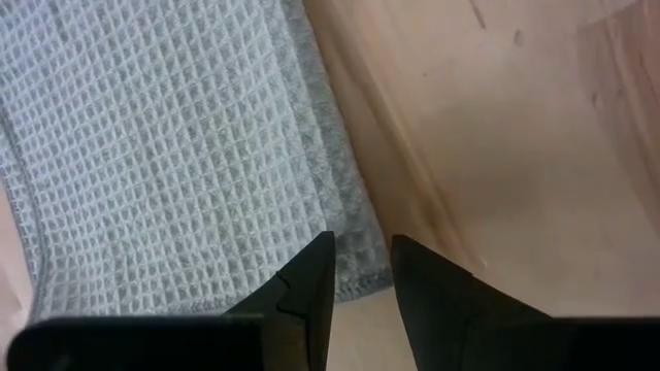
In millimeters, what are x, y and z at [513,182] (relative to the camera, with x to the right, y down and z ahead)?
(56, -2, 103)

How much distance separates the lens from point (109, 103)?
15.3 centimetres

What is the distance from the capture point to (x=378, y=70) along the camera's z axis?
0.368ft

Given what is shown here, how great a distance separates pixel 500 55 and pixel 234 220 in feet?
0.366

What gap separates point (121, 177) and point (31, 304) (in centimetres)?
12.3

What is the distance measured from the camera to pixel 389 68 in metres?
0.111

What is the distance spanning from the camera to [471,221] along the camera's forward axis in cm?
10.9

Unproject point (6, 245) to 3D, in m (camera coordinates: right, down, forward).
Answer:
(-0.199, 0.035, 0.202)

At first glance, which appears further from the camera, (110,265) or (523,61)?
(110,265)

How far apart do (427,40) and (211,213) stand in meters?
0.106

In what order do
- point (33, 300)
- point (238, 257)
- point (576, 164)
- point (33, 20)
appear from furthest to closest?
point (33, 300) > point (33, 20) > point (238, 257) > point (576, 164)

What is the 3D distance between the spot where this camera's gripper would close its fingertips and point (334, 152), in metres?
0.034

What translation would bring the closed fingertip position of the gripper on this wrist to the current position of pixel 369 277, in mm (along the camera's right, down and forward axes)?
(3, 12, 7)

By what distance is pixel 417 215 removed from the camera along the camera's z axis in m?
0.115

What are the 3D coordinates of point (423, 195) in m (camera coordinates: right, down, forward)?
(0.031, 0.002, 0.113)

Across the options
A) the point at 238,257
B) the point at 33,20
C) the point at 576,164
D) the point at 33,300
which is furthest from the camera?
the point at 33,300

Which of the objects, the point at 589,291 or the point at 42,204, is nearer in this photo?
the point at 589,291

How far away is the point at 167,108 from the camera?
0.141 m

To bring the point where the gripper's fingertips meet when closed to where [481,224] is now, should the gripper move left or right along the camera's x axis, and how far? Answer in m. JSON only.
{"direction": "right", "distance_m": 0.038}

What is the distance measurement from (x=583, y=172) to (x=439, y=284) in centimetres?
6.2

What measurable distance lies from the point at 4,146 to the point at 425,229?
0.229m

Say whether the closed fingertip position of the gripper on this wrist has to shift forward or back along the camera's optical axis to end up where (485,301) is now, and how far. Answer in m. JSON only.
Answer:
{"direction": "back", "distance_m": 0.046}

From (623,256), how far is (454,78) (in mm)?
72

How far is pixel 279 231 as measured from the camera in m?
0.129

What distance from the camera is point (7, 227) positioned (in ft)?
0.654

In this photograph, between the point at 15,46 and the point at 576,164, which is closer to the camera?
the point at 576,164

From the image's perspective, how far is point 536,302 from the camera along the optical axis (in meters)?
0.106
